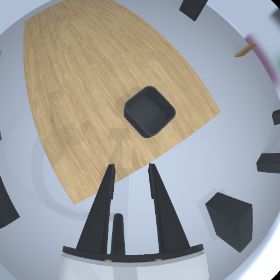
The range from the camera to the bin at pixel (x=148, y=111) is 0.447 m.
The range from the camera to pixel (x=199, y=41) is 1.360 m.
The range from the camera to pixel (x=212, y=193) is 1.142 m.
The range from the camera to pixel (x=122, y=197) is 0.997 m.
The range from the camera to pixel (x=120, y=164) is 0.418 m.
The range from the camera to pixel (x=202, y=178) is 1.132 m.
The camera sees pixel (x=62, y=101) at a depth of 0.402 m.
